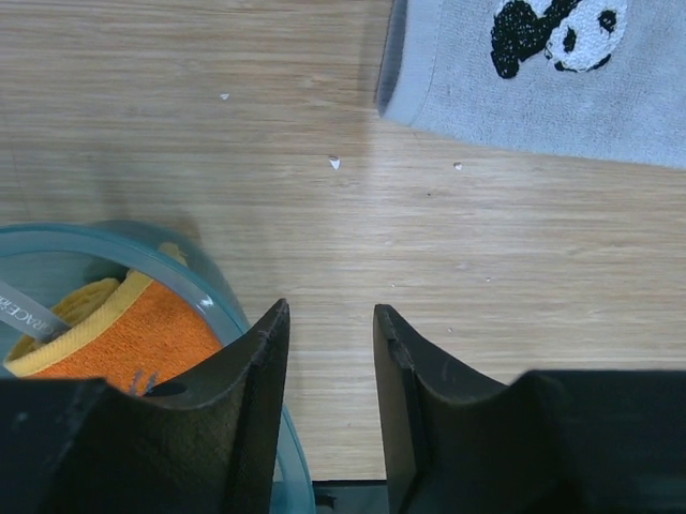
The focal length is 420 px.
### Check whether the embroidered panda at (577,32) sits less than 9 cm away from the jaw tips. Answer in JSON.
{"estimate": false}

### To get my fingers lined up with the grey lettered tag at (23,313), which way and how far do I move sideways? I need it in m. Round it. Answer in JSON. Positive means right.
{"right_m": -0.13}

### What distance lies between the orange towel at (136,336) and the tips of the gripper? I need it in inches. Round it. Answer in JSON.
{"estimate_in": 4}

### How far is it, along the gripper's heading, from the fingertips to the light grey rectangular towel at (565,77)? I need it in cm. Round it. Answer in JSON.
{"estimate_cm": 11}

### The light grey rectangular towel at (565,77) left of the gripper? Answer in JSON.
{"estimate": false}

